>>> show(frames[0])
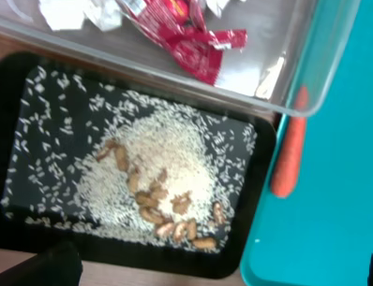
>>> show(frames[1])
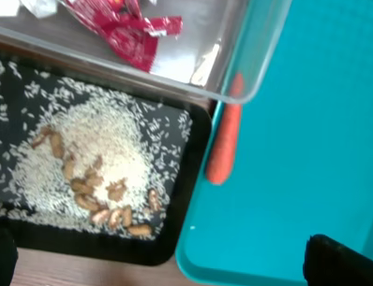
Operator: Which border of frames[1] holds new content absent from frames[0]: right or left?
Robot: right
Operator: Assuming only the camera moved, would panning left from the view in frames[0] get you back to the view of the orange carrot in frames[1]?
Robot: no
